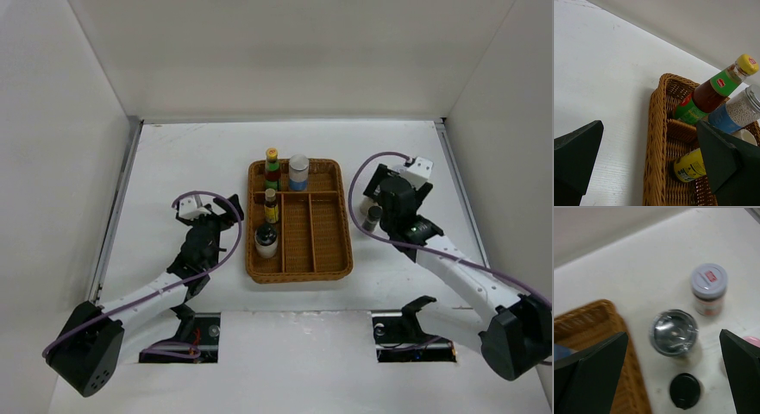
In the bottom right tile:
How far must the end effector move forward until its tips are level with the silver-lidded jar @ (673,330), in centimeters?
3.8
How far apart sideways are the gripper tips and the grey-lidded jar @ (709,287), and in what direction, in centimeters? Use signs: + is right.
5.5
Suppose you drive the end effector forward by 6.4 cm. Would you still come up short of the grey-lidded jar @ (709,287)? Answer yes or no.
Yes
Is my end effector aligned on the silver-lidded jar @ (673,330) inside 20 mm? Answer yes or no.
No
